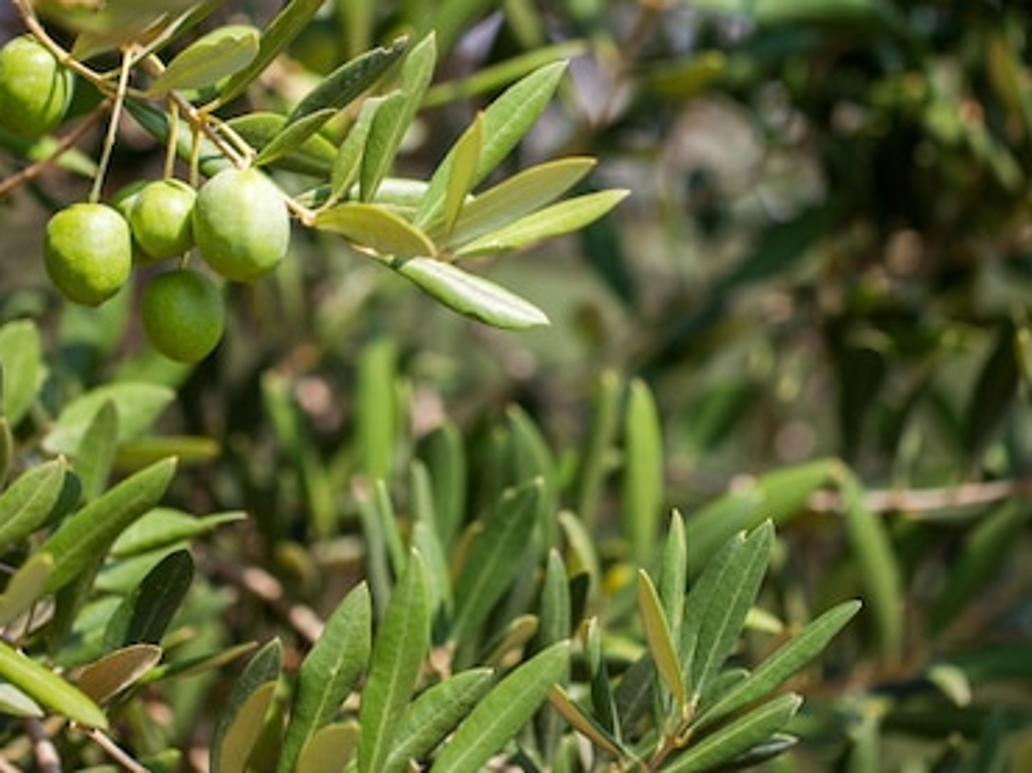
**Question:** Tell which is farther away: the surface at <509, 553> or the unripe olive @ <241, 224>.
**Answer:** the surface at <509, 553>

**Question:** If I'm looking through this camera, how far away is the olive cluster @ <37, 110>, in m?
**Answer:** approx. 0.474 m

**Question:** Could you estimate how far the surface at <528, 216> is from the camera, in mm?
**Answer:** approx. 509 mm

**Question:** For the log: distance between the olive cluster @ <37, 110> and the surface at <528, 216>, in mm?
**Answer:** approx. 95 mm

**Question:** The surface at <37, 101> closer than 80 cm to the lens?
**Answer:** yes

